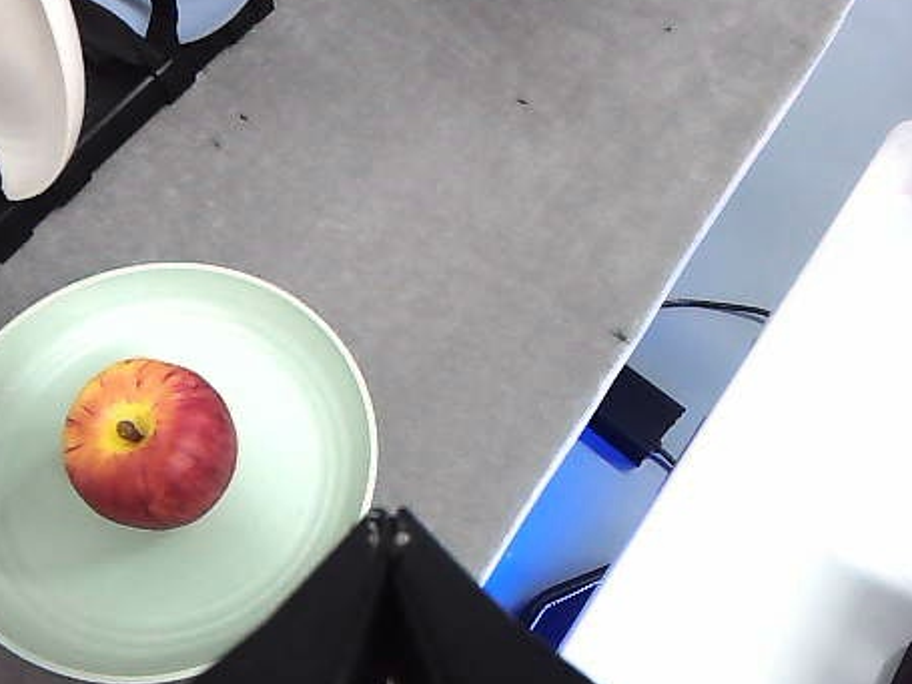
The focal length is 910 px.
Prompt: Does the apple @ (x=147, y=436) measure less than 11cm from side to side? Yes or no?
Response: Yes

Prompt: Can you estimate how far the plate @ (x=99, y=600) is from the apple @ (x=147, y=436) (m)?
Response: 0.090m

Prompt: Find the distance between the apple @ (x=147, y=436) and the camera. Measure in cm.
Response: 36.8cm

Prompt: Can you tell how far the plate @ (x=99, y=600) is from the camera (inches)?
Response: 15.9in

